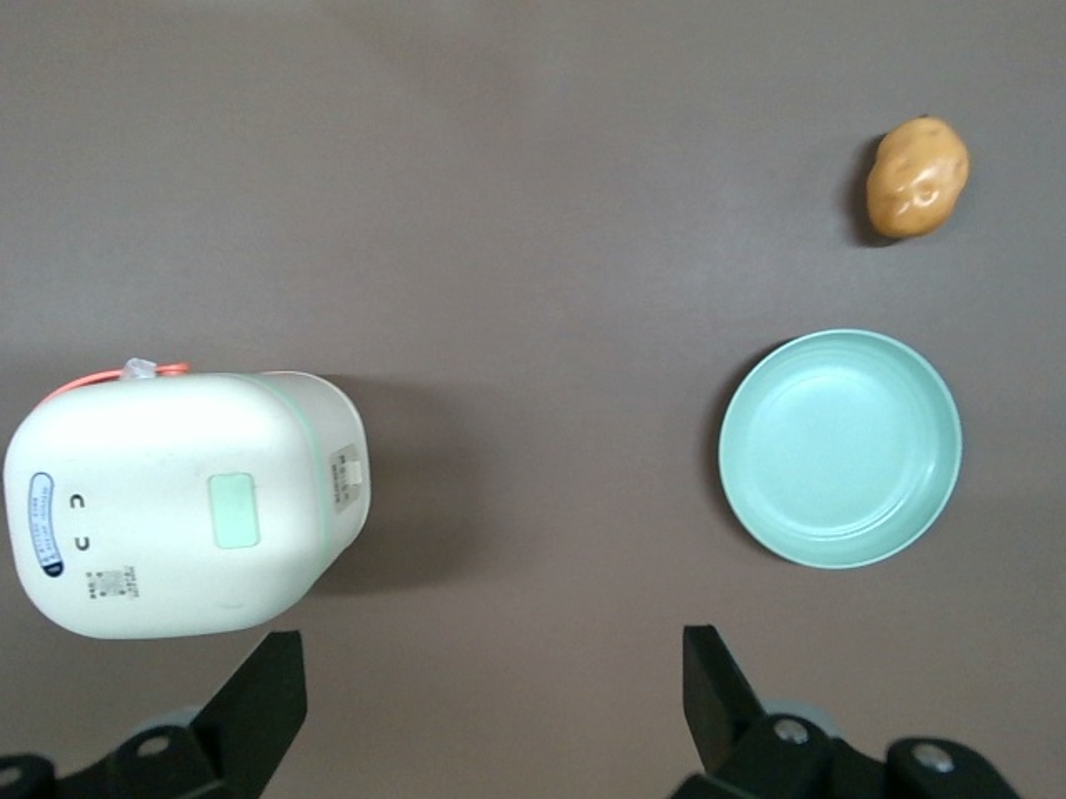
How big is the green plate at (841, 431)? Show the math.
Physical size ≈ 19.8 cm
Opposite edges: (720, 448), (961, 448)
Apparent size = 961 - 720 = 241 px
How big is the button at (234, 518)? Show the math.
Physical size ≈ 4.3 cm
Opposite edges: (230, 475), (237, 546)
Apparent size = √((237 - 230)² + (546 - 475)²) = 71 px
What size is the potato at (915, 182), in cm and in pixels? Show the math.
Physical size ≈ 9.1 cm
Opposite edges: (896, 237), (938, 118)
Apparent size = √((938 - 896)² + (237 - 118)²) = 126 px
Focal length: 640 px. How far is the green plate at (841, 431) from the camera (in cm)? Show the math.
Distance = focal length × physical size / apparent size = 640 × 19.8 / 241 = 52.6 cm
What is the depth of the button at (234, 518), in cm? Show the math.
Distance = focal length × physical size / apparent size = 640 × 4.3 / 71 = 38.8 cm
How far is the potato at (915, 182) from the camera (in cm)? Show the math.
Distance = focal length × physical size / apparent size = 640 × 9.1 / 126 = 46.2 cm
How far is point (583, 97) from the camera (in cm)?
53.1
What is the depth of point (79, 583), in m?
0.382
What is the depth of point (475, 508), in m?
0.560
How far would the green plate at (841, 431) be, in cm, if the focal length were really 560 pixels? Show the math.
Distance = focal length × physical size / apparent size = 560 × 19.8 / 241 = 46.0 cm
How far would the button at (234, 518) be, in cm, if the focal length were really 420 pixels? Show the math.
Distance = focal length × physical size / apparent size = 420 × 4.3 / 71 = 25.4 cm
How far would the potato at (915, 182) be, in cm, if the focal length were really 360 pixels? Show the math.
Distance = focal length × physical size / apparent size = 360 × 9.1 / 126 = 26.0 cm
